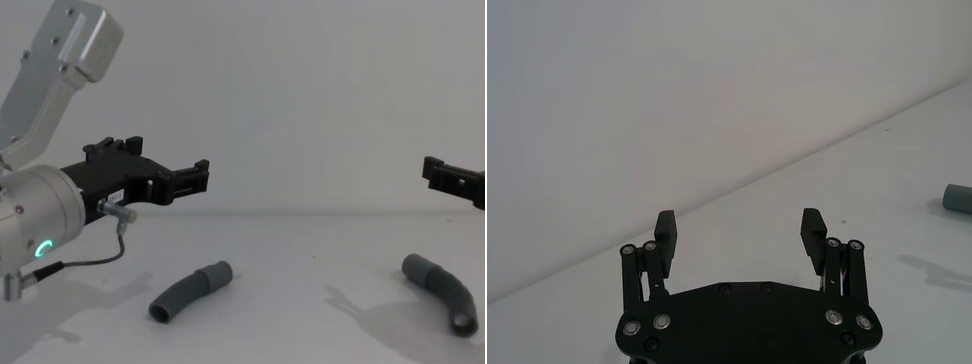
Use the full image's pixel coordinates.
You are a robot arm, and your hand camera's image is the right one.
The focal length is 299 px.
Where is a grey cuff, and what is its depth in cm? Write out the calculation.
Location: (958, 198)
Edges: (956, 210), (960, 185)
Size in pixels = sqrt((960 - 956)^2 + (210 - 185)^2) = 25 px
Real size ≈ 3.0 cm
Depth = focal length * real size / size in pixels = 299 * 3.0 / 25 = 35.9 cm
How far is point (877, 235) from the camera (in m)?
0.347
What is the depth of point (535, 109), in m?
0.330
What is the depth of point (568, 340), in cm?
31.8
